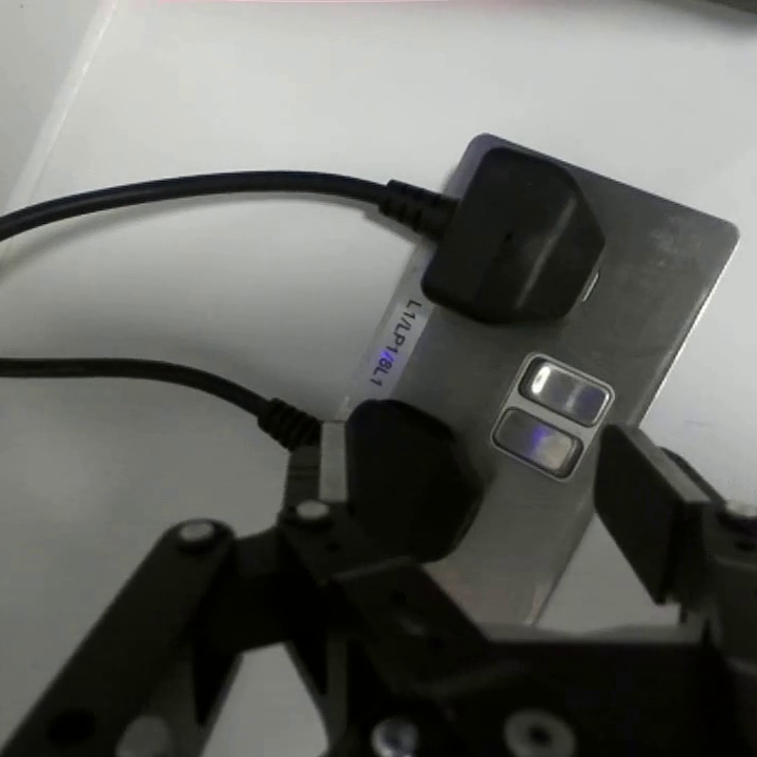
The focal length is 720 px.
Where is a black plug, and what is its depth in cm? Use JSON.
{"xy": [508, 274], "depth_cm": 20.3}
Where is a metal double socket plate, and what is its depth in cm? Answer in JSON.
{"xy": [447, 364], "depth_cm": 23.2}
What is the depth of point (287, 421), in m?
0.230
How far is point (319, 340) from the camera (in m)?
0.249
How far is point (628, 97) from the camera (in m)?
0.221
